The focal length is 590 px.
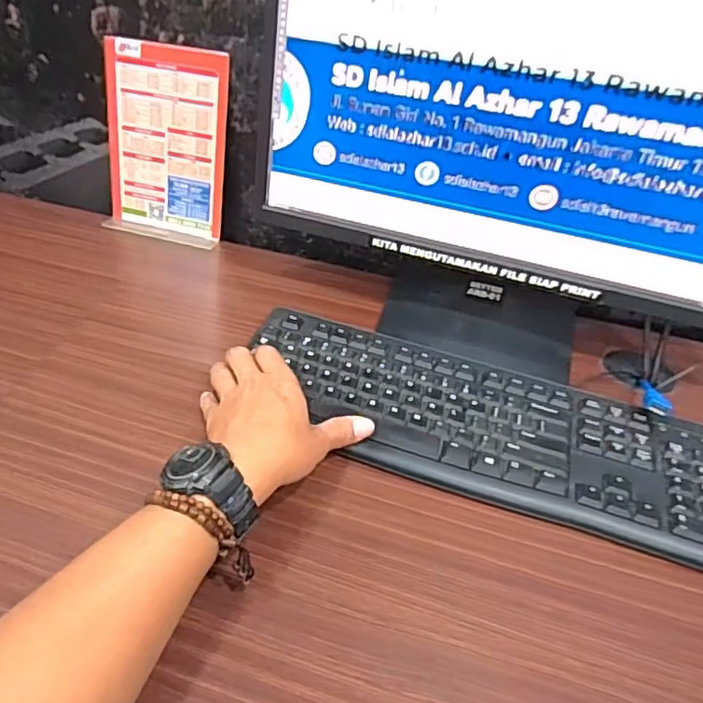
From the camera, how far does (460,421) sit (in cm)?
50.4

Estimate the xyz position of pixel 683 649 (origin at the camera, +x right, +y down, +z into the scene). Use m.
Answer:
(0.206, 0.192, 0.403)

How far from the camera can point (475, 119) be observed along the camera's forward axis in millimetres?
523

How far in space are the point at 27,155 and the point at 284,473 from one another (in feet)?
2.087

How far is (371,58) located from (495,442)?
0.338 m

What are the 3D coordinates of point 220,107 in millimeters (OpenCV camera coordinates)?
(-155, -274, 655)

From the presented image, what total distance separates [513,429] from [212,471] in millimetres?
272

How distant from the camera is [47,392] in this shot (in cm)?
48.1

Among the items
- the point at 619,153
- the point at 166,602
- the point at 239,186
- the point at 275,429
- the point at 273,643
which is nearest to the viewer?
the point at 166,602

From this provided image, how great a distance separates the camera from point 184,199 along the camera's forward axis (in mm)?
713

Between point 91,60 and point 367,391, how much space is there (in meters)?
0.514

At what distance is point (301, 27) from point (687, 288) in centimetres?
40.9

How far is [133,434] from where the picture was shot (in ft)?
1.524

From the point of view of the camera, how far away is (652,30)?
1.519 ft

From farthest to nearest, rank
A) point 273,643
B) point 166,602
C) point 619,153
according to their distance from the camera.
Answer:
1. point 619,153
2. point 273,643
3. point 166,602

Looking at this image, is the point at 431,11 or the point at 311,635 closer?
the point at 311,635

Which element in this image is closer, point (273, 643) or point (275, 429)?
point (273, 643)

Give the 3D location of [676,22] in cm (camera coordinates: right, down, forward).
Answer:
(22.0, -22.9, 45.8)

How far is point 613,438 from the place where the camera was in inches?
20.26

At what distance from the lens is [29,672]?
0.791 feet

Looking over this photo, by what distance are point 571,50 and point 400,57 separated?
12.9 cm

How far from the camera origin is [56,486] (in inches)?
16.06

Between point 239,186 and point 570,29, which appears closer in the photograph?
point 570,29
